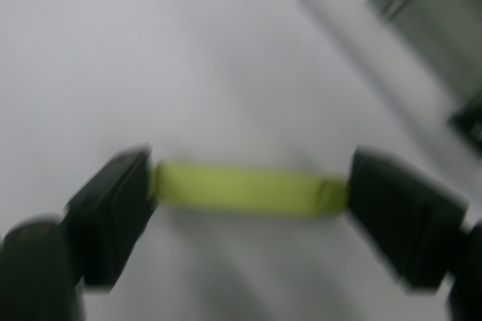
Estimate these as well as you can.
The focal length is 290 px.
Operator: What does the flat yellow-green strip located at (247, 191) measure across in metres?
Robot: 0.012 meters
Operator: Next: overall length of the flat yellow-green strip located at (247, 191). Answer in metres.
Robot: 0.062 meters
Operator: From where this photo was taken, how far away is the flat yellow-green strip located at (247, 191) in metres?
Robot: 0.087 meters
